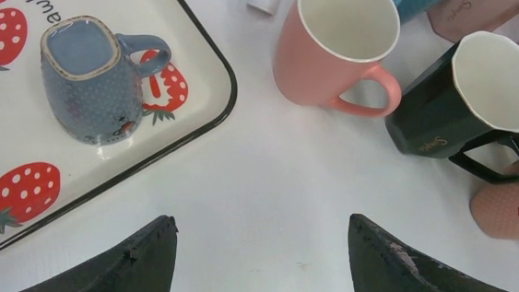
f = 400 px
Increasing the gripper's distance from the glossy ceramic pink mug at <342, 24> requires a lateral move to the left.
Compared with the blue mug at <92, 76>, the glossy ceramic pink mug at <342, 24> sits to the right in the photo.
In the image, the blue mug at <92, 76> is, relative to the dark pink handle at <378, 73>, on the left.
